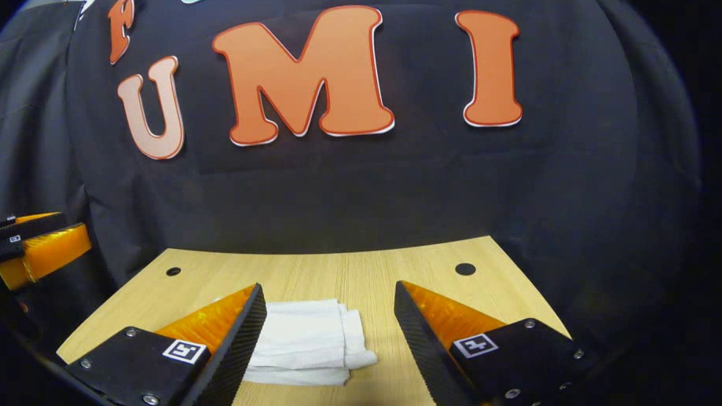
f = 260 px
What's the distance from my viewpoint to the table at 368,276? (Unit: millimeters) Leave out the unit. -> 610
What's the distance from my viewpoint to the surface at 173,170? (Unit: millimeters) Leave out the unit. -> 617
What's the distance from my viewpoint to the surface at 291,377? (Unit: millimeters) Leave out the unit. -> 313
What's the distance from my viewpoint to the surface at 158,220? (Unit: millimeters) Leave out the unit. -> 721
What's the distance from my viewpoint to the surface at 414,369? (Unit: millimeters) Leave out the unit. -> 326
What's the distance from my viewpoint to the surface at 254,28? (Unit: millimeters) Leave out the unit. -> 411
